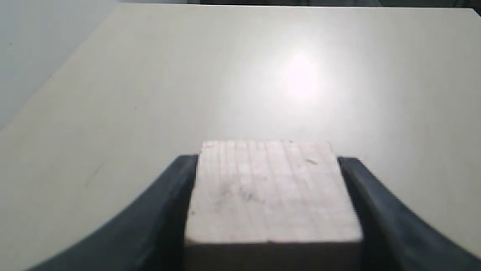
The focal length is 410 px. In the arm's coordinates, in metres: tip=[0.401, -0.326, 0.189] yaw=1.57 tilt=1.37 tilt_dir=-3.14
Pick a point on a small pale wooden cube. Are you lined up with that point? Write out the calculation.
Small pale wooden cube: at (273, 229)
Where the gripper would land, going straight down: (273, 186)
Error right in the picture ~ 0.000 m
Error up in the picture ~ -0.032 m
Picture right, in the arm's axes = (cos(yaw), sin(yaw)) = (cos(1.57), sin(1.57)) = (0.001, 1.000)
Picture up, in the arm's axes = (-sin(yaw), cos(yaw)) = (-1.000, 0.001)
Move = error right * picture right + error up * picture up = 0.000 * (0.001, 1.000) + (-0.032) * (-1.000, 0.001) = (0.032, 0.000) m
Target = tip + move = (0.401, -0.326) + (0.032, 0.000) = (0.433, -0.326) m
Distance to move = sqrt(0.032**2 + 0.000**2) = 0.032 m
Lined up (within 0.02 m)? 0.032 >= 0.02, so no
